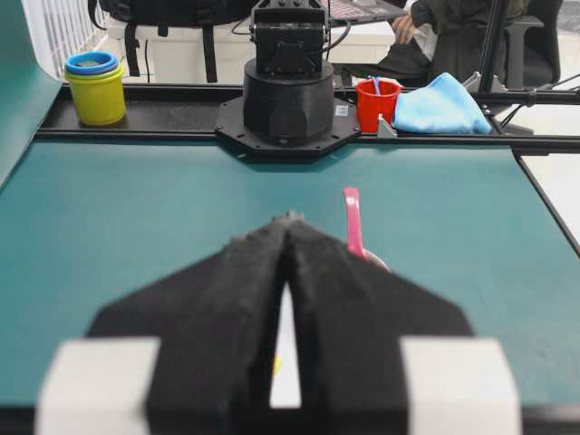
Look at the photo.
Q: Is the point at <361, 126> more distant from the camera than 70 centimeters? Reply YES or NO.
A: YES
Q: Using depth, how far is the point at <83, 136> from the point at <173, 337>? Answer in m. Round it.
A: roughly 0.80 meters
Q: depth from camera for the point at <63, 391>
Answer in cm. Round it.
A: Approximately 6 centimeters.
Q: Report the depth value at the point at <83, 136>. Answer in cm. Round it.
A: That's 82 centimeters.
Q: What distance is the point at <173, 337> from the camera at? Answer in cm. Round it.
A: Close to 7 centimeters.
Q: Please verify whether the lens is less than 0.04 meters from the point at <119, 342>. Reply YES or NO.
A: NO
